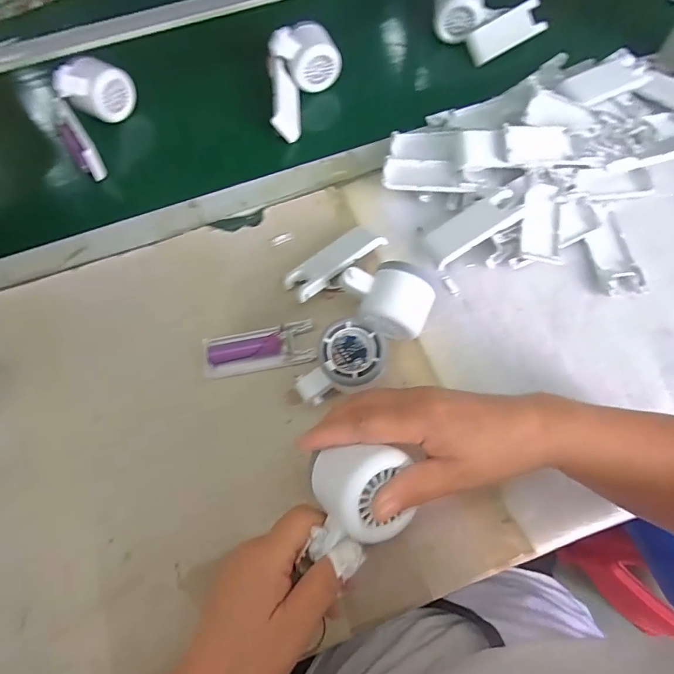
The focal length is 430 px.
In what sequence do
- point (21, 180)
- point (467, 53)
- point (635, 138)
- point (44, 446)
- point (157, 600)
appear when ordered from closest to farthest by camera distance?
1. point (157, 600)
2. point (44, 446)
3. point (635, 138)
4. point (467, 53)
5. point (21, 180)

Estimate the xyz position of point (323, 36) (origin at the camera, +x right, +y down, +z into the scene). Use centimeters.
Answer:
(-1.6, -35.3, 50.9)

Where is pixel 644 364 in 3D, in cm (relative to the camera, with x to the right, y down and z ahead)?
(28.4, 2.5, 40.0)

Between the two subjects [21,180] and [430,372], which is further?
[21,180]

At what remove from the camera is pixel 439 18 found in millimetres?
547

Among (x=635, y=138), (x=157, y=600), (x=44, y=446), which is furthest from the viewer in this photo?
(x=635, y=138)

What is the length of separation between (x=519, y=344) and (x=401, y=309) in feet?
0.403

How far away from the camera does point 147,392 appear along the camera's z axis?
0.405 m

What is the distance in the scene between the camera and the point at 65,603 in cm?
34.1

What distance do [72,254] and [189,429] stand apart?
0.233 m

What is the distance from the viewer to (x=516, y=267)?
1.396 feet

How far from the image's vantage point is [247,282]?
44.3 cm

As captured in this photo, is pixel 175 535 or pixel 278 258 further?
pixel 278 258

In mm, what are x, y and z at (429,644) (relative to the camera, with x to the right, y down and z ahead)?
(74, 247, 348)

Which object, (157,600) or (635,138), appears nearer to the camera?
(157,600)

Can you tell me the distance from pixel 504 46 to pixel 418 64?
0.107 meters

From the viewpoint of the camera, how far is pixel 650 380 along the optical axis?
15.54 inches

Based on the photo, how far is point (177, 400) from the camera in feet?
1.324

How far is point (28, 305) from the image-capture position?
41.4 centimetres

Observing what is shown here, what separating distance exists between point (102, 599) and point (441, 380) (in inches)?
13.01

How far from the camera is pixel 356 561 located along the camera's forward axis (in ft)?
0.844

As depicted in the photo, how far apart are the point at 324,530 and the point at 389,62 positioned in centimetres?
57.1

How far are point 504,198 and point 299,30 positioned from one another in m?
0.308
